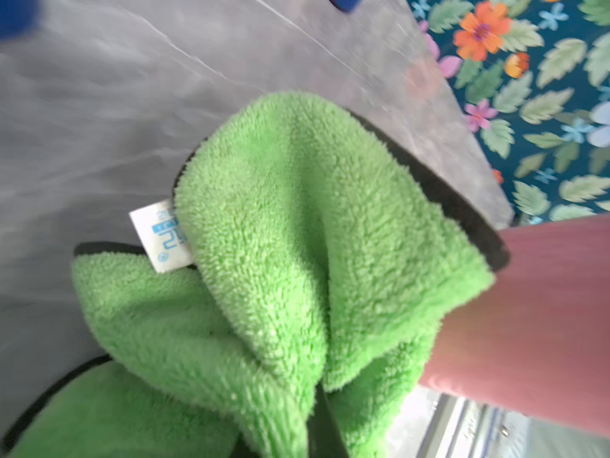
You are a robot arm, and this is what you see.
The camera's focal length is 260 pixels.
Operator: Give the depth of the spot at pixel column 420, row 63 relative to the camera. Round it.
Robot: It's 0.49 meters away.
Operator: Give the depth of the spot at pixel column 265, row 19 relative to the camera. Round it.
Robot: It's 0.27 meters away.
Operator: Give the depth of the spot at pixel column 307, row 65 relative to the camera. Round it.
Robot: It's 0.29 meters away.
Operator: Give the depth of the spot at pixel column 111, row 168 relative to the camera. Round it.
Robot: It's 0.16 meters away.
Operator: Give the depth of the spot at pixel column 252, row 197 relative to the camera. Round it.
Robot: It's 0.08 meters away.
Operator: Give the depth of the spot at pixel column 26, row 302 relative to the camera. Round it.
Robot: It's 0.12 meters away.
